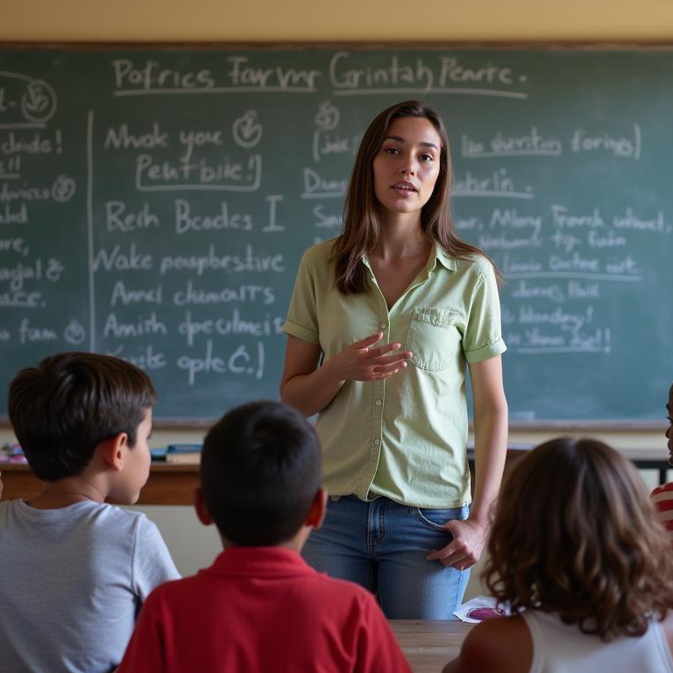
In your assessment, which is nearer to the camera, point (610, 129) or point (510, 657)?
point (510, 657)

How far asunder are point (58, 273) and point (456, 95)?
1721 millimetres

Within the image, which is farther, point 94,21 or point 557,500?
point 94,21

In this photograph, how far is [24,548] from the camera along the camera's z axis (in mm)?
1439

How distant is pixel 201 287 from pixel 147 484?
799mm

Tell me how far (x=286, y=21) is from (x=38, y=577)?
2.87 metres

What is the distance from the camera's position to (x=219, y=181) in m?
3.84

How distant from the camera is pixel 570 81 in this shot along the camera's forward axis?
378 cm

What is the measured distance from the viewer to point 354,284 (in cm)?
196

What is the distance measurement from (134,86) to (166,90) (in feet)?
0.42

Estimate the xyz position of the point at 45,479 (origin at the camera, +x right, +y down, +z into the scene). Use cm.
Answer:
(-46, 22, 153)

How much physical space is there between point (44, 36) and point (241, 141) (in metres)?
0.88

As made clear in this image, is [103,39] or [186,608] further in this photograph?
[103,39]

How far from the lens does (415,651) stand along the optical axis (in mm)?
1499

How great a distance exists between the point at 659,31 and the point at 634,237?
81 centimetres

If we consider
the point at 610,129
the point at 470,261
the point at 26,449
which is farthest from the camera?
the point at 610,129

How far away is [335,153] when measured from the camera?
3825 mm

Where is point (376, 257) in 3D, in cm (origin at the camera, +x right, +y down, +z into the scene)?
(8, -16, 201)

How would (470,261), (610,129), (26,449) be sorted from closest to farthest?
(26,449)
(470,261)
(610,129)

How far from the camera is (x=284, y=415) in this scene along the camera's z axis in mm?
1269

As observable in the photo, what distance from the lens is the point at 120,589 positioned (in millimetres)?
1418

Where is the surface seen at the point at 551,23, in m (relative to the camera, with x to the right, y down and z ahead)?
(0.84, -1.23, 3.78)

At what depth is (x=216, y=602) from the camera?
1.20m
